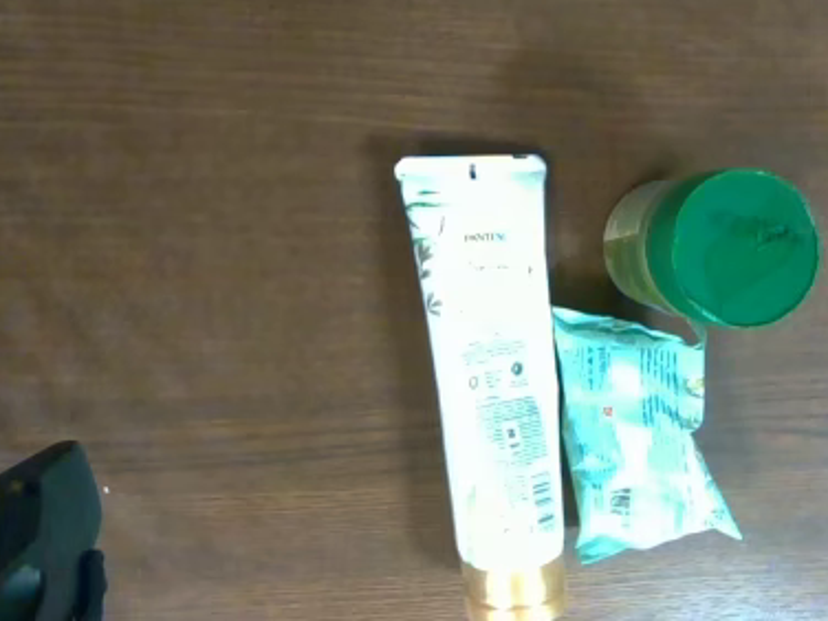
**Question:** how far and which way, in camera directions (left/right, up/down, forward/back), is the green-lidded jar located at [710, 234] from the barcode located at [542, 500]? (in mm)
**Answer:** right 64 mm, then up 120 mm, then back 33 mm

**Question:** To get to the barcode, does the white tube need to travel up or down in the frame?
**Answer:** down

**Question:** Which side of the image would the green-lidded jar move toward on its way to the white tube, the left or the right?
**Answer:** left

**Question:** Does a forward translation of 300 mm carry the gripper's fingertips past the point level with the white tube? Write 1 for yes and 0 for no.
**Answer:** 1

